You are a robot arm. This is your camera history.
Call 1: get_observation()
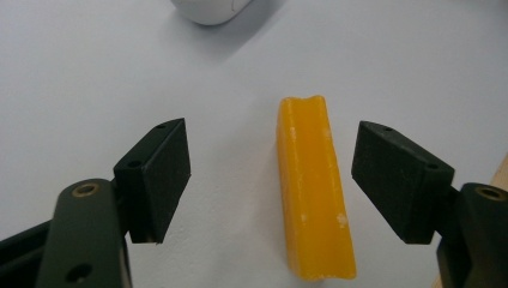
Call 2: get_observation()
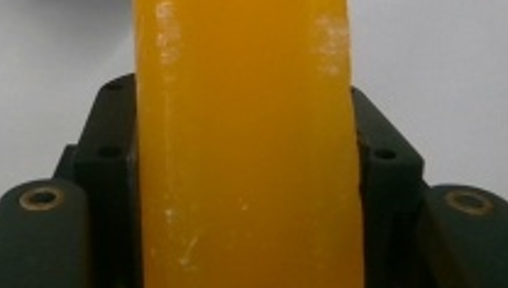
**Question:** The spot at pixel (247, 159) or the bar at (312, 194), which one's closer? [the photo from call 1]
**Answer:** The bar at (312, 194).

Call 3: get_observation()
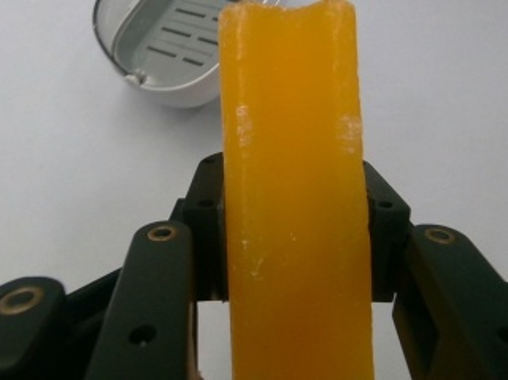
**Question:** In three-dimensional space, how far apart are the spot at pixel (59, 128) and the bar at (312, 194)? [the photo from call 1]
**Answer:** 23.5 cm.

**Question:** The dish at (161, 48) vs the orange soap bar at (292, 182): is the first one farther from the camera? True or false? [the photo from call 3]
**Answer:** True.

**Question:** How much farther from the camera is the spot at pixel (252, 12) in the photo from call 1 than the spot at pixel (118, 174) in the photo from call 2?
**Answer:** 20.9 cm.

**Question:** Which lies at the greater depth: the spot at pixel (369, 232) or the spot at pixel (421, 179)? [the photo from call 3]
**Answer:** The spot at pixel (421, 179).

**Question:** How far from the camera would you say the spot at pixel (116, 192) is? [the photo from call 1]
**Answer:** 7.5 cm.

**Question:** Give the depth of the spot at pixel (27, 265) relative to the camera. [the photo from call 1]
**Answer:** 6.2 cm.

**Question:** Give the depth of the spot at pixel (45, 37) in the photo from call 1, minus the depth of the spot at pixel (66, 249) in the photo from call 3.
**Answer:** 5.9 cm.

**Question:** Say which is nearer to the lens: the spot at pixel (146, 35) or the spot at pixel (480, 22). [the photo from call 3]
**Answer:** The spot at pixel (146, 35).

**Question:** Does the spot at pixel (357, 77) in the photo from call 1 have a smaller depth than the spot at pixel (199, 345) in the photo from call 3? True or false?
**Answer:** False.

